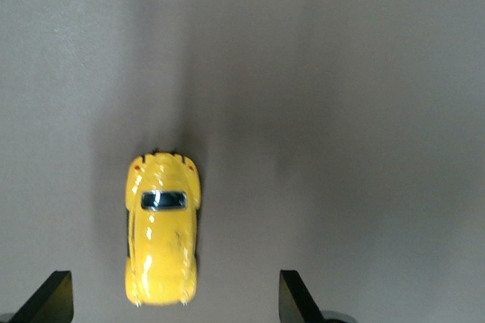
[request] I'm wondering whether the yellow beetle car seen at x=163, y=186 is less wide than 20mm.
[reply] no
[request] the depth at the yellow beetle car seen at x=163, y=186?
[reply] Estimated at 197mm.
